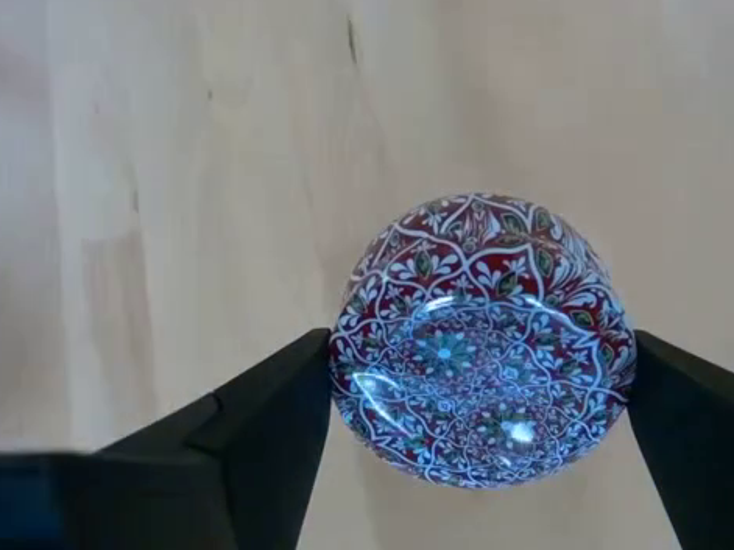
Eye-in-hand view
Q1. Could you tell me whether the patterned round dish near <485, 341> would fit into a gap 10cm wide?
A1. Yep.

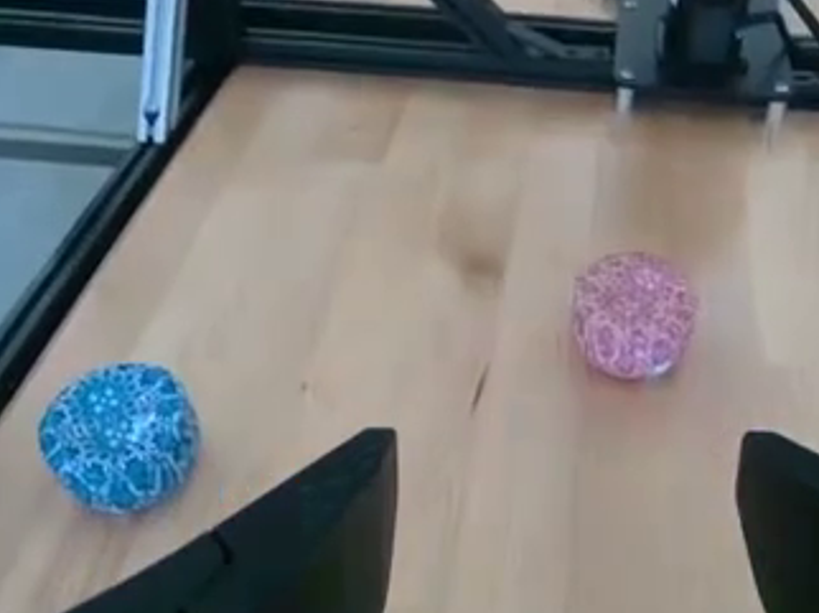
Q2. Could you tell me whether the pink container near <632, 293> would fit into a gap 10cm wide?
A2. Yep.

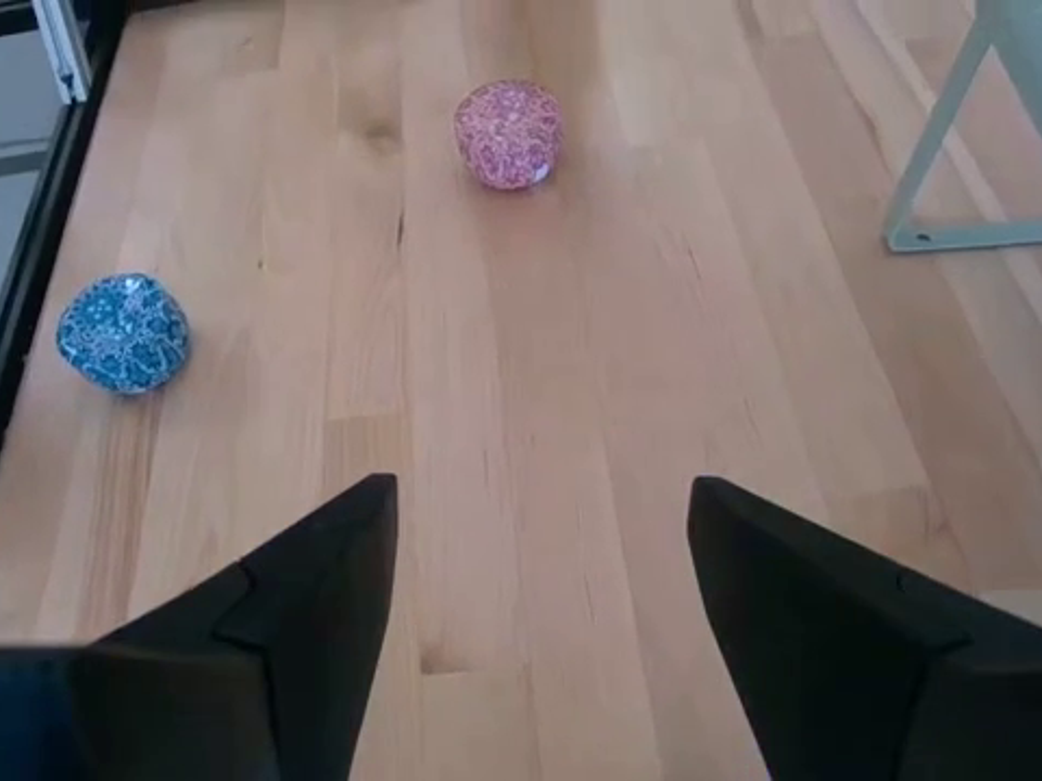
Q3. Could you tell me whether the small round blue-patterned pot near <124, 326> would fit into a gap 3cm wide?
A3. Nope.

